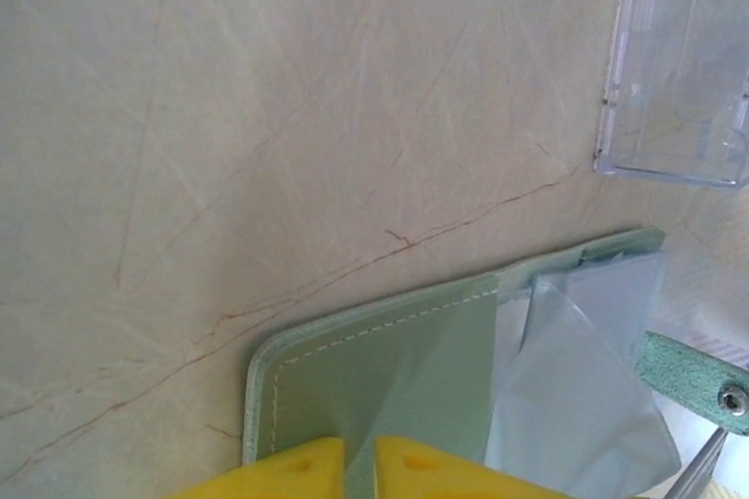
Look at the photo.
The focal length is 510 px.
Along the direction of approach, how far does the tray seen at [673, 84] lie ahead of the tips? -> 3in.
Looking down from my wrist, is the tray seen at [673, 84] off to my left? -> No.
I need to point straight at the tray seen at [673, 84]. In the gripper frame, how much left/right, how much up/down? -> 3in to the right, then 2in up.
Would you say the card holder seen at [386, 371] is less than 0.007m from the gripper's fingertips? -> No.
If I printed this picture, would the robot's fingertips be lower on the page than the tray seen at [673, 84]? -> Yes.
